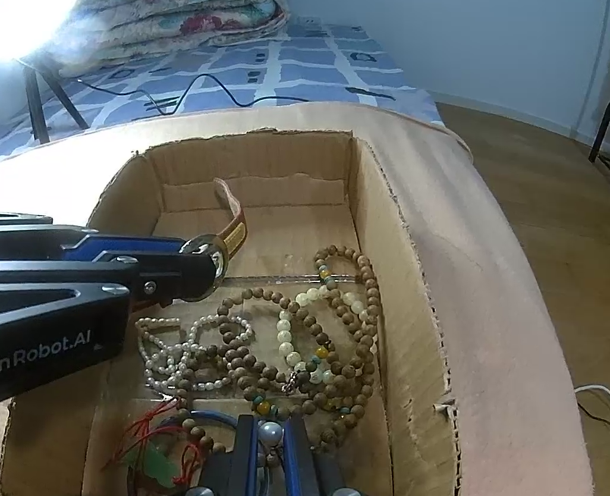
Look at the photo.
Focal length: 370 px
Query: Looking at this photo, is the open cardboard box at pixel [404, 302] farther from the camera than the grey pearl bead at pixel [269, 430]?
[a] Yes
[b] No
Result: [a]
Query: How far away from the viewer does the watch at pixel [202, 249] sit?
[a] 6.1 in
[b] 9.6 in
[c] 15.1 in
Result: [a]
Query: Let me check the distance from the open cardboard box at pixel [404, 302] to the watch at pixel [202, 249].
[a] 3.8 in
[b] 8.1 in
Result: [a]
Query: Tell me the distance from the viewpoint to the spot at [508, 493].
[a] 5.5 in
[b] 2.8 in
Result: [a]
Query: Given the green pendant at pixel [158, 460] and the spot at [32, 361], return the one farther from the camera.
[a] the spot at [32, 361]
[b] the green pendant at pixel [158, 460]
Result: [b]
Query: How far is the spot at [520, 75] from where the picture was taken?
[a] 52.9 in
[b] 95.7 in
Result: [a]
